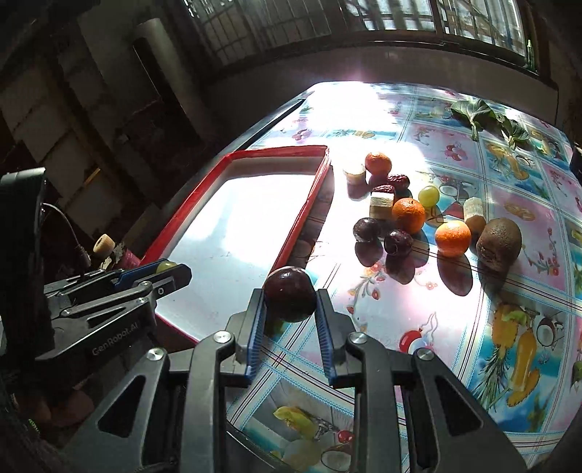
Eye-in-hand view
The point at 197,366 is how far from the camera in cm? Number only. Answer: 6.1
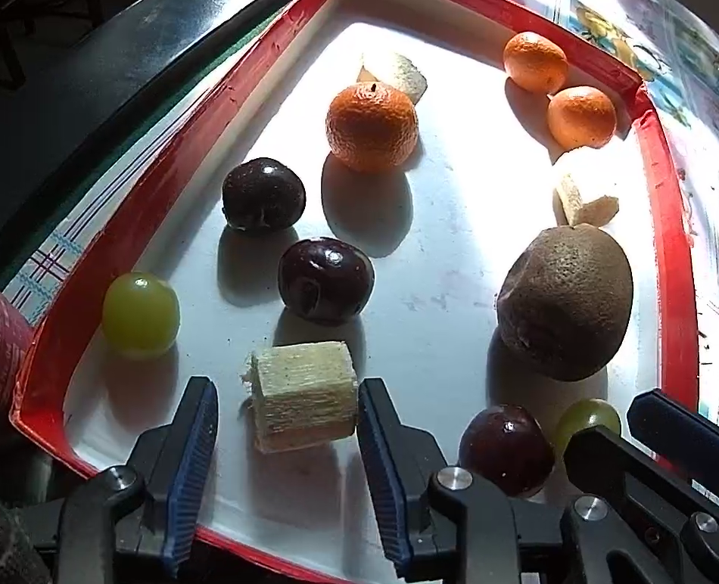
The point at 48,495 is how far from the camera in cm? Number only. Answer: 10.6
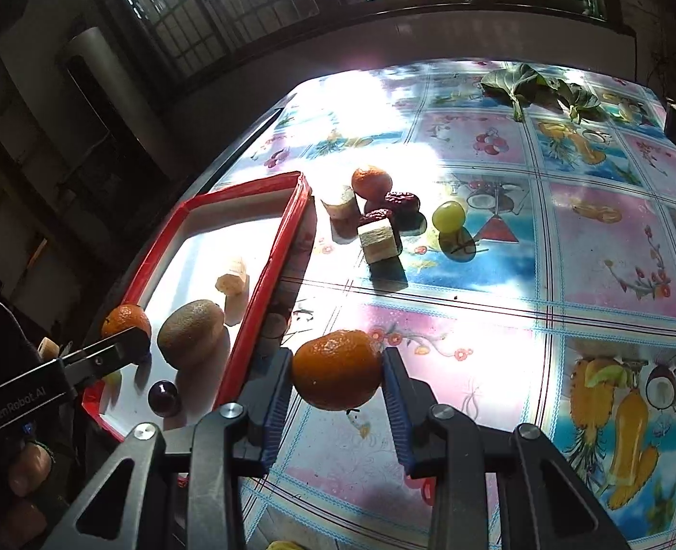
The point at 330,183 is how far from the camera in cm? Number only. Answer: 31.0
